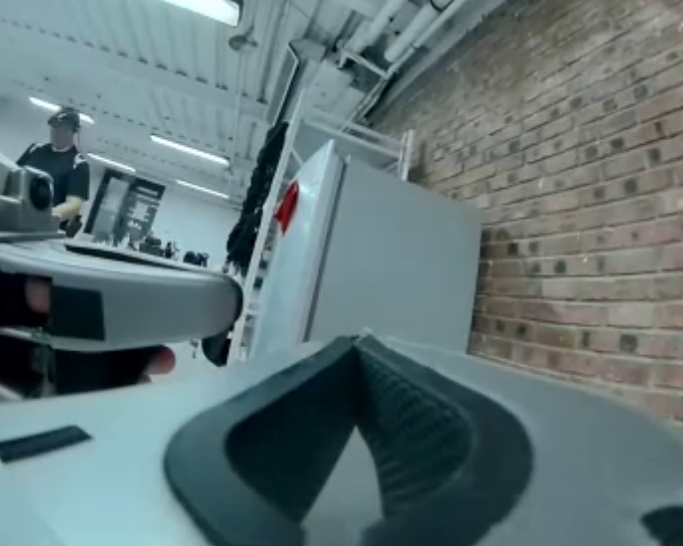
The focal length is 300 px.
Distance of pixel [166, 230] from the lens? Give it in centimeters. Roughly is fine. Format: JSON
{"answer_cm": 491}
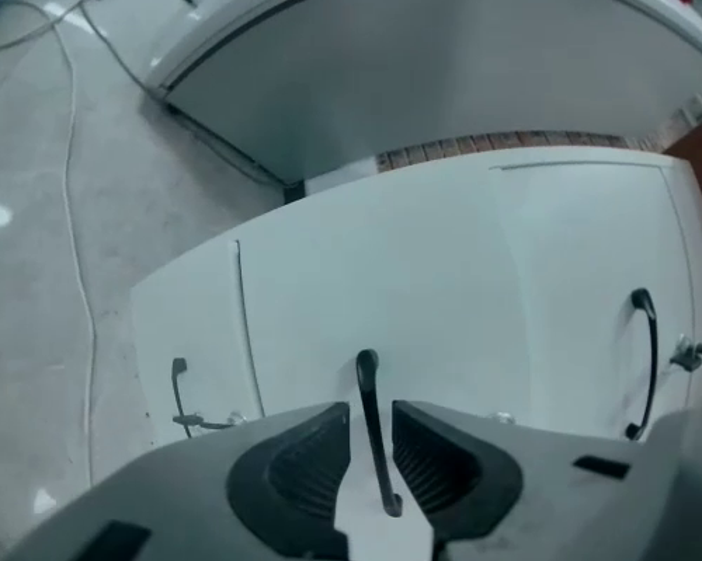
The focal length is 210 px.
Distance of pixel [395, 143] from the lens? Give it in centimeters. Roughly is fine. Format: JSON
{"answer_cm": 59}
